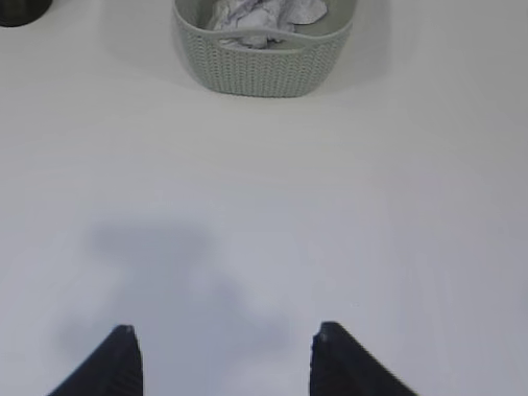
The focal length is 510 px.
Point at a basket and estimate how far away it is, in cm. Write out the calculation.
Position in the image: (286, 70)
Edges: (184, 48), (341, 48)
Size in the image = 341 - 184 = 157 px
Real size ≈ 13.1 cm
Depth = focal length * real size / size in the image = 510 * 13.1 / 157 = 42.6 cm
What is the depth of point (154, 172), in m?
0.459
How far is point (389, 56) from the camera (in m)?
0.500
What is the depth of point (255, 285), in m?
0.416
